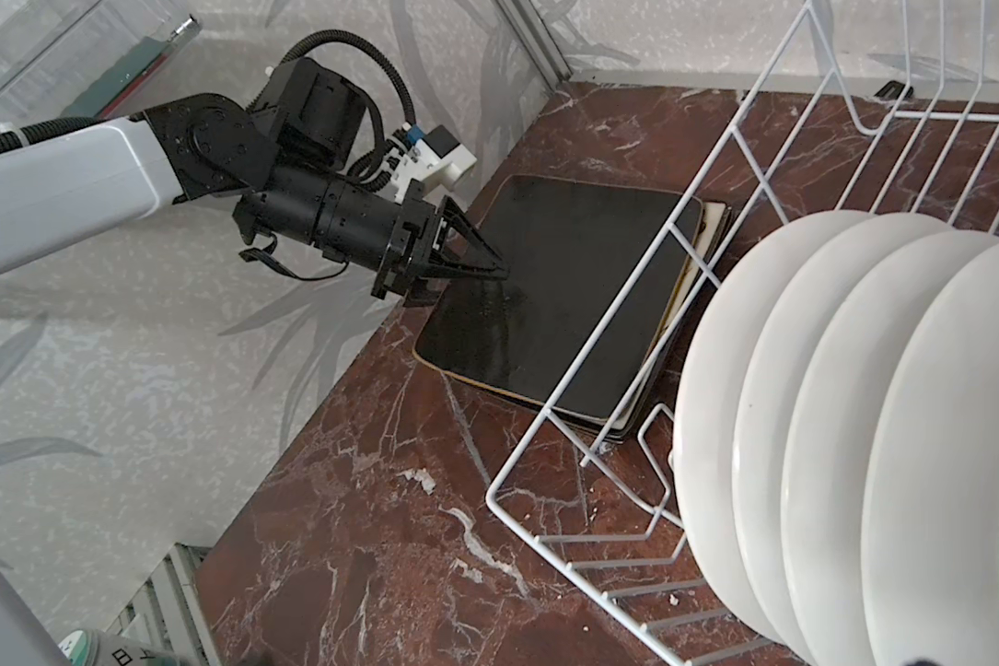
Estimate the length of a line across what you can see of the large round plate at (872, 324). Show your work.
True size ~ 15.7 cm
Edges: (816, 665), (915, 242)
Size in pixels = sqrt((915 - 816)**2 + (665 - 242)**2) = 434 px
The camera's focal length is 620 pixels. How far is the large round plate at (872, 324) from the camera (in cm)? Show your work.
Depth = focal length * true size / size in pixels = 620 * 15.7 / 434 = 22.4 cm
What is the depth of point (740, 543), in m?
0.246
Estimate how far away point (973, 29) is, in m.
0.478
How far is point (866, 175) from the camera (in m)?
0.495
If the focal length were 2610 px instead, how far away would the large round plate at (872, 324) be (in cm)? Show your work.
Depth = focal length * true size / size in pixels = 2610 * 15.7 / 434 = 94.4 cm
